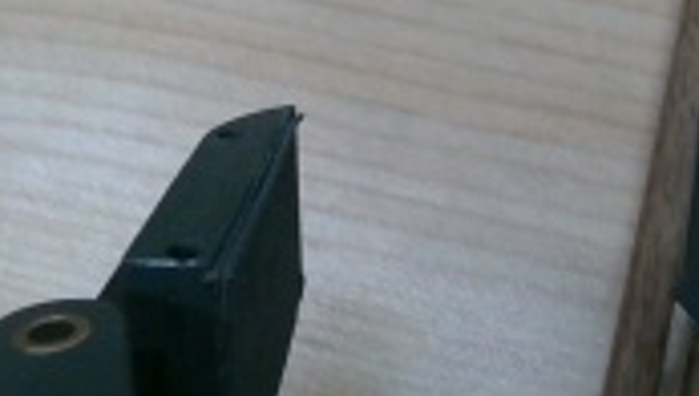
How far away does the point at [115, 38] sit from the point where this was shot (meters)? 0.153 m
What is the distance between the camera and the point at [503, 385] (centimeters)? 12.3 cm
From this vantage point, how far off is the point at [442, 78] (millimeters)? 143 mm
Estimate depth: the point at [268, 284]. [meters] 0.085 m
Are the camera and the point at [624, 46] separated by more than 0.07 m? yes
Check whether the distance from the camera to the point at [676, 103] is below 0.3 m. yes
